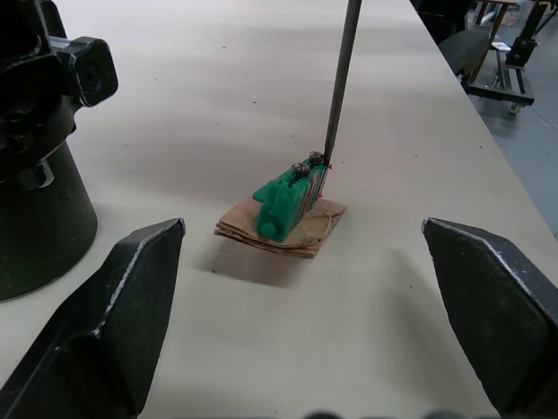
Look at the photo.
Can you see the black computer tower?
no
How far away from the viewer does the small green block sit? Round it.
9 cm
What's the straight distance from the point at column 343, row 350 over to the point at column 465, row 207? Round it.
8 cm
